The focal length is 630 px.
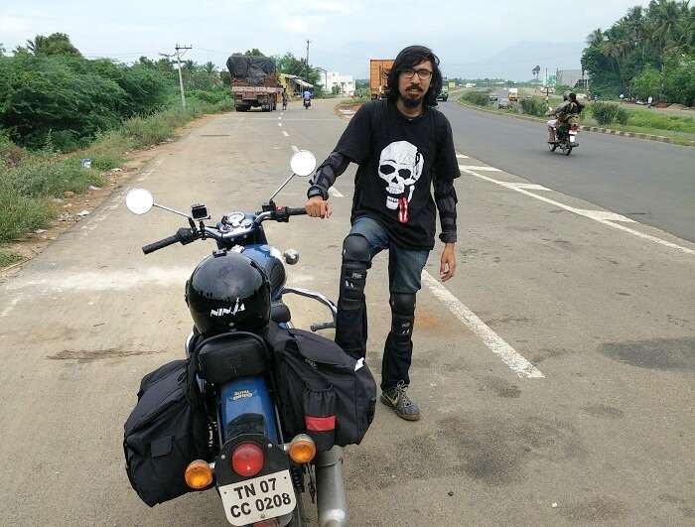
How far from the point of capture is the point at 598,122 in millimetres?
28812

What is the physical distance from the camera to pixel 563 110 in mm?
15562

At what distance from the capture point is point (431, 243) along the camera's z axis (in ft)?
10.6

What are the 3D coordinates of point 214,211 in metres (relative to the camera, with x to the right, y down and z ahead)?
(-1.81, -0.70, 8.57)

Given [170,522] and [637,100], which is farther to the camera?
[637,100]

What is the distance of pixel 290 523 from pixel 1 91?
1825cm

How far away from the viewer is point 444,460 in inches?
119

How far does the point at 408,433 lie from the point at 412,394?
408 mm

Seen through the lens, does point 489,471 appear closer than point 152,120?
Yes

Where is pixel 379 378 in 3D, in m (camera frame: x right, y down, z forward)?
(0.20, 0.70, 3.84)

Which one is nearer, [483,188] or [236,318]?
[236,318]

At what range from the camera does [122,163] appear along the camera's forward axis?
13.8 meters

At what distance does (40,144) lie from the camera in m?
17.7

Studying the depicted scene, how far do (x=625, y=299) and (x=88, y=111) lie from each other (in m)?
19.2

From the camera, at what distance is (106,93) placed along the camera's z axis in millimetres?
21844

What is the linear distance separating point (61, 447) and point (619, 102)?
63.2 m

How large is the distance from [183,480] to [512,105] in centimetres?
5554

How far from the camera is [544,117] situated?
35656mm

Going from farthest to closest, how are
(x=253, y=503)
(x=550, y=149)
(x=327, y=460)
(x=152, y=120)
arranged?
(x=152, y=120) → (x=550, y=149) → (x=327, y=460) → (x=253, y=503)

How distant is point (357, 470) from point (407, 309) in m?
0.85

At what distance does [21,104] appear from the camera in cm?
1706

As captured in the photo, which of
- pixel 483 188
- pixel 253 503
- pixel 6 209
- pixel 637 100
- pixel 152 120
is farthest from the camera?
pixel 637 100

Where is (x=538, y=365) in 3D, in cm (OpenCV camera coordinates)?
(122, 65, 400)
